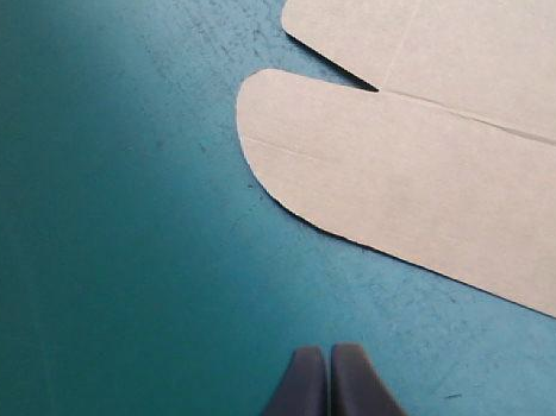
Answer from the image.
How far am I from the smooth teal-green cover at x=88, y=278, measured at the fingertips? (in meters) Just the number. 0.312
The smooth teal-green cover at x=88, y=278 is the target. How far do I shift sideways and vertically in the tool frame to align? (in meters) left: 0.152, then down: 0.093
